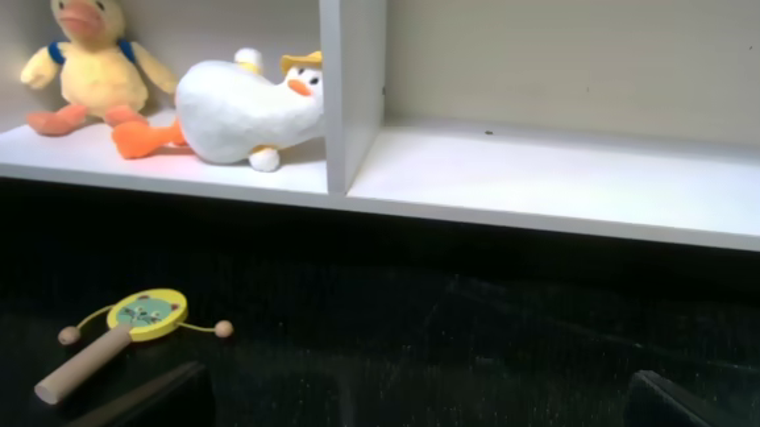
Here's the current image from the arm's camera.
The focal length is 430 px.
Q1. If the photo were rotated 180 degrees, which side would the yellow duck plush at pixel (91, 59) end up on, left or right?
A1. Right.

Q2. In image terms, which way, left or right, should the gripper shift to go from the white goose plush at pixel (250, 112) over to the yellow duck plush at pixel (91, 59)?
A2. Left.

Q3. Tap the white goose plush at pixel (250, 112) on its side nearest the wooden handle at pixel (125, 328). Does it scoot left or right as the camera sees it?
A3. Right.

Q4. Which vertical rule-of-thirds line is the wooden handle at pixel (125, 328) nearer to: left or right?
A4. Left.

